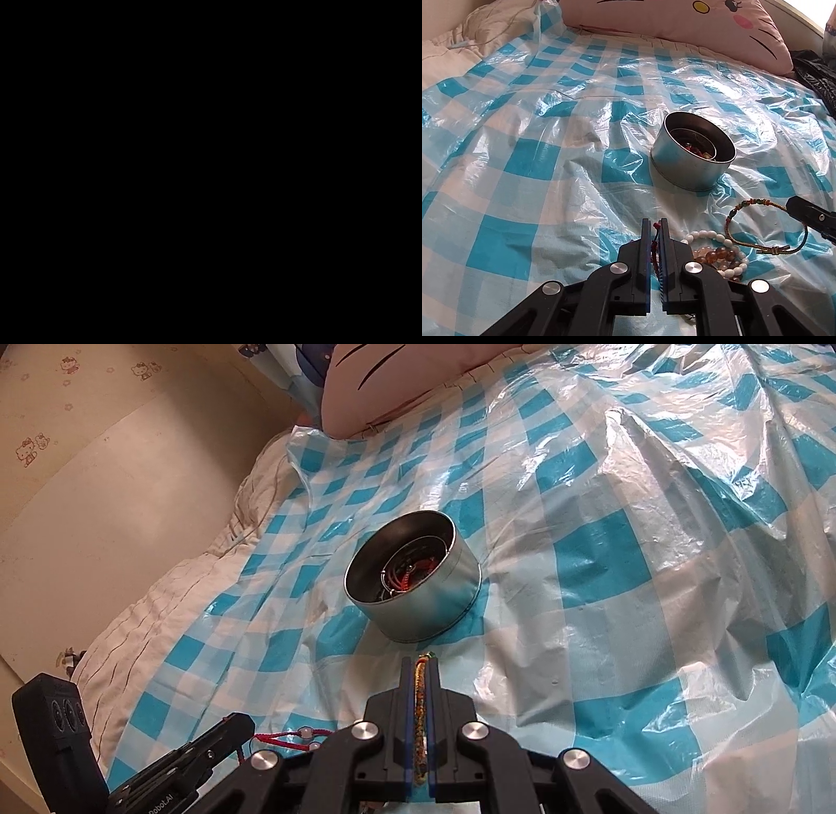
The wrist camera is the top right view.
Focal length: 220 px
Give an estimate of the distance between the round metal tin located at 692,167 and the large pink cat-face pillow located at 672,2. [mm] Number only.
791

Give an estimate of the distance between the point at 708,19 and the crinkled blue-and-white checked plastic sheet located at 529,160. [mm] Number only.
853

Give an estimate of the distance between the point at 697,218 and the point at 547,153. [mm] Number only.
182

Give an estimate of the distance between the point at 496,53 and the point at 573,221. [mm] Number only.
431

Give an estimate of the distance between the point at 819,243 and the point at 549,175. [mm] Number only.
344

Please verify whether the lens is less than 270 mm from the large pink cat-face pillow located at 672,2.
no

